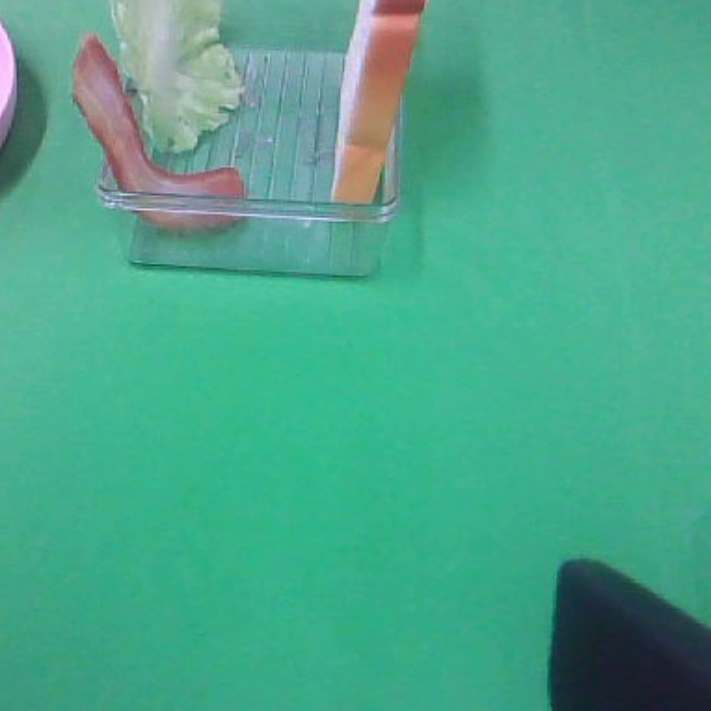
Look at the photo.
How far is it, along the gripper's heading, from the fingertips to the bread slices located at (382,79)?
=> Roughly 10.7 inches.
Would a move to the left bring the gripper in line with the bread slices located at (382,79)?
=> no
